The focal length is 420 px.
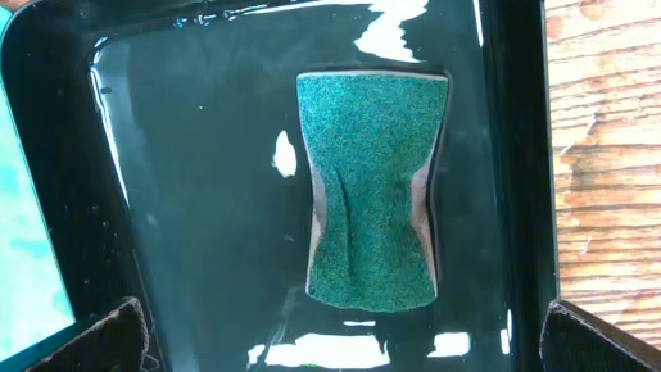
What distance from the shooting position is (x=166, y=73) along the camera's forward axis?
18.3cm

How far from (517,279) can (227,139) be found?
0.141 meters

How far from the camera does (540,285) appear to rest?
15.7cm

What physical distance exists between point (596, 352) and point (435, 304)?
0.119 m

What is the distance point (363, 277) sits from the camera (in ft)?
0.541

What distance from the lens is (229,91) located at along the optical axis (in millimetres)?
181

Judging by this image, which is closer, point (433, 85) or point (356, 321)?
point (433, 85)

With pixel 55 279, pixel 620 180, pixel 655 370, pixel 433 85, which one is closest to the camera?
pixel 655 370

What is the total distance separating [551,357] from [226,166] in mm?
145

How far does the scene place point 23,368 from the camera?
64 millimetres

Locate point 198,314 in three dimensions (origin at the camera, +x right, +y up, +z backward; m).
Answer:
(-0.065, -0.064, -0.210)

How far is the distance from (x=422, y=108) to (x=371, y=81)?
0.069 feet

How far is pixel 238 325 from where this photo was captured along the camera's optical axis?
20.9 centimetres

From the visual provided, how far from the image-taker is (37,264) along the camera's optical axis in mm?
215

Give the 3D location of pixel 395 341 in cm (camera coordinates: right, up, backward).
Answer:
(3.2, -7.4, -20.0)

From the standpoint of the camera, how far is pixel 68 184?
0.567 feet

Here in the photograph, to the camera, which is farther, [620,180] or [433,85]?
[620,180]

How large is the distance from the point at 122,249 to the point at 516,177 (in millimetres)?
178

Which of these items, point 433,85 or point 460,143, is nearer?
point 433,85

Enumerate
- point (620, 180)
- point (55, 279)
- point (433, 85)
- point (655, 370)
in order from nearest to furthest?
point (655, 370) < point (433, 85) < point (620, 180) < point (55, 279)

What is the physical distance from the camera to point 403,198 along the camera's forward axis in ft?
0.514

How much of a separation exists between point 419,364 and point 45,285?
0.192 metres

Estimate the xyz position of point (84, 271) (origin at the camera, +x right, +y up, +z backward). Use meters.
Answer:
(-0.102, -0.035, -0.176)
